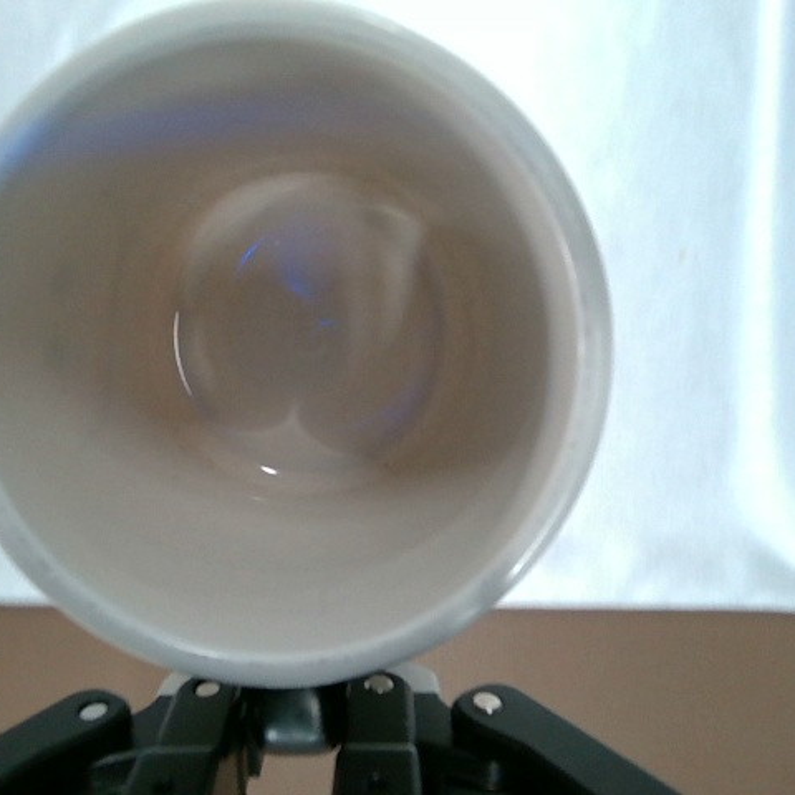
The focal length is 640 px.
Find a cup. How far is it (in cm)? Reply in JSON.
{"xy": [272, 335], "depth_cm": 17.4}
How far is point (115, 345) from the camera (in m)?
0.147
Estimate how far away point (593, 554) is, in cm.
27.2
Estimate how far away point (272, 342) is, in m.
0.174
